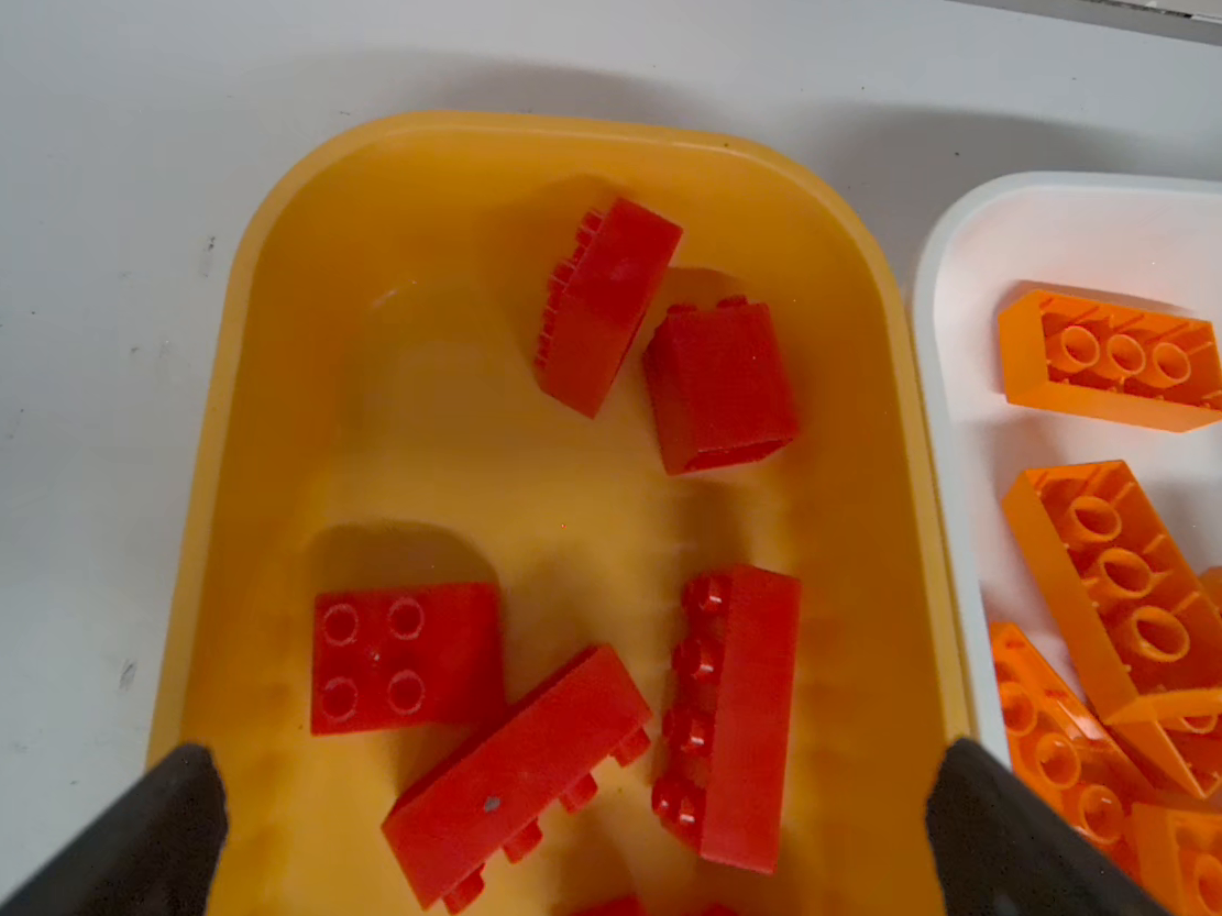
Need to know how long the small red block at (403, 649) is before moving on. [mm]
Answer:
I make the small red block at (403, 649) about 48 mm.
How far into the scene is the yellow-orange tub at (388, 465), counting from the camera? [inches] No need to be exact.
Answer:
Roughly 9 in from the viewpoint.
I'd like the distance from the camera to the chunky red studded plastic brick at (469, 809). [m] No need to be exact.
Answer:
It's about 0.17 m away.
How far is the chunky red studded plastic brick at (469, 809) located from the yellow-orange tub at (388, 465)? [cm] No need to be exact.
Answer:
roughly 9 cm
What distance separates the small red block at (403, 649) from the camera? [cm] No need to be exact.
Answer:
Estimated at 19 cm.
